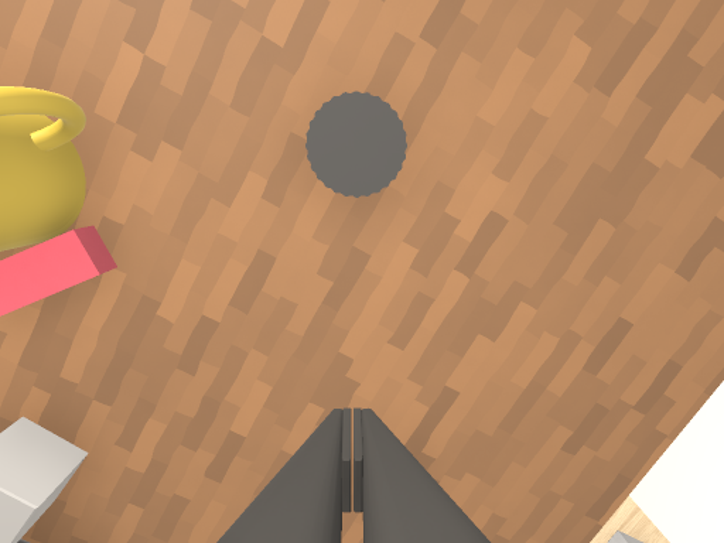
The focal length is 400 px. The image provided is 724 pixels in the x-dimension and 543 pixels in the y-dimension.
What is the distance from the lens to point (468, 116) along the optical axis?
9.09 inches

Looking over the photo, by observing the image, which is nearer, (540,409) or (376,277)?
(376,277)

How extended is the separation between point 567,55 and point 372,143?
0.122m

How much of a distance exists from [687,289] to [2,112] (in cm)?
36.9

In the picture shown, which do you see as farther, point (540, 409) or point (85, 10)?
point (540, 409)

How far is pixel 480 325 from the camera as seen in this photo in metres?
0.262

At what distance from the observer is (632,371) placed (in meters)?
0.274

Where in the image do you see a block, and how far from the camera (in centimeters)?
(53, 267), 22.5 centimeters

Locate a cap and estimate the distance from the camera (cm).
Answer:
[357, 144], 21.2 cm

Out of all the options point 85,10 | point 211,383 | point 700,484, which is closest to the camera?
point 85,10

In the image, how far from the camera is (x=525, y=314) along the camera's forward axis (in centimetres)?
26.1

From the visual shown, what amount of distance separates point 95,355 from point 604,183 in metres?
0.334

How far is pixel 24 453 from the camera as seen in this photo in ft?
0.809

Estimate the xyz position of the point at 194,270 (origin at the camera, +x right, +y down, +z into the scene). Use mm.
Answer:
(-102, 0, 246)

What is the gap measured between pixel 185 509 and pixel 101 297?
162 mm

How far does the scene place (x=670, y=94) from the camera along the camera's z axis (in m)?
0.232

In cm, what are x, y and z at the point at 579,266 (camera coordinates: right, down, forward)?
(13.7, -0.3, 25.5)

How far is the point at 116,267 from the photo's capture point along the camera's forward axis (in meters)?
0.244

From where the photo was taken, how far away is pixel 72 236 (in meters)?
0.221
